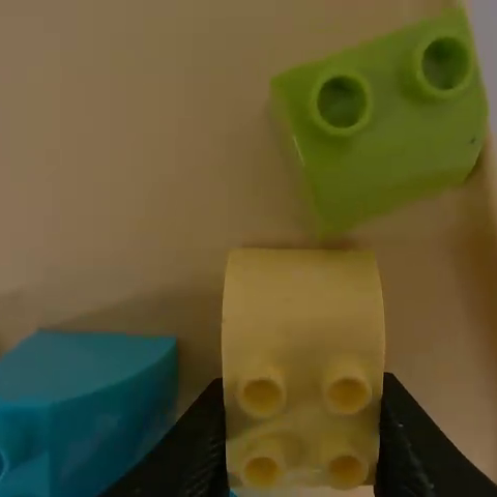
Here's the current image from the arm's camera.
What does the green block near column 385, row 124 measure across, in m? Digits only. 0.034
